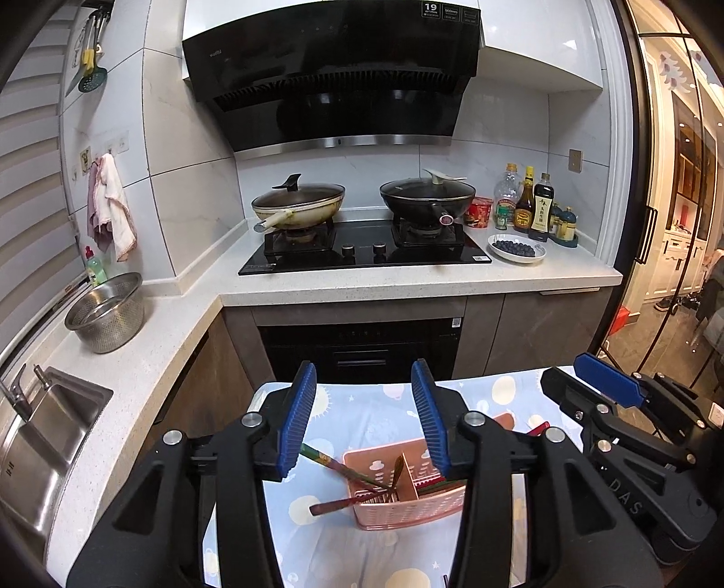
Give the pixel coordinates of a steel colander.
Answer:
(106,311)

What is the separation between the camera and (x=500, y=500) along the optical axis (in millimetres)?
45

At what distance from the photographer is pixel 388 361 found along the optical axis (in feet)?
2.734

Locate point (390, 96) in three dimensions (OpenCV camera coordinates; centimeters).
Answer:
(9.9, -68.8, 79.3)

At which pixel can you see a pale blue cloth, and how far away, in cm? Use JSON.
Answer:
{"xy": [375, 407], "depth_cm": 42.7}

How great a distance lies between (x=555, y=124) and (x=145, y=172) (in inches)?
61.66

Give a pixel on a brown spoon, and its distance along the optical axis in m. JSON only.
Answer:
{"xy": [335, 504], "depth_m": 0.136}

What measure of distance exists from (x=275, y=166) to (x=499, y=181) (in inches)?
39.03

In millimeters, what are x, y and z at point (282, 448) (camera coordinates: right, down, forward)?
(-24, 46, 70)

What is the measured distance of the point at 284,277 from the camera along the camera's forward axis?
742 millimetres

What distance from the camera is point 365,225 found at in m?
1.095

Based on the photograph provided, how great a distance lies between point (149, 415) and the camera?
36.0 centimetres

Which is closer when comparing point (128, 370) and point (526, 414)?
point (526, 414)

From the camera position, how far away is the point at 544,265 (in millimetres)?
742

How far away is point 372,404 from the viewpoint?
1.410 ft

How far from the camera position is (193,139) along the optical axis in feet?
2.284

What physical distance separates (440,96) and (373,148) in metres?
0.358

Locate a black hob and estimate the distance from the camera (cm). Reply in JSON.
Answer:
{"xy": [362, 253], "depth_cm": 85.4}

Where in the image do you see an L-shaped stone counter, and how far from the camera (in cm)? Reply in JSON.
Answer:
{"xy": [407, 281], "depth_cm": 69.1}

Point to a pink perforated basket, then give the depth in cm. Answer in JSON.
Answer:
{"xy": [407, 502], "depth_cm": 18.8}

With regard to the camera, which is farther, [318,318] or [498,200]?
[498,200]

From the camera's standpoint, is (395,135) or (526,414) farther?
(395,135)

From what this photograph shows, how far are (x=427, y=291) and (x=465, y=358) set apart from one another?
0.304m
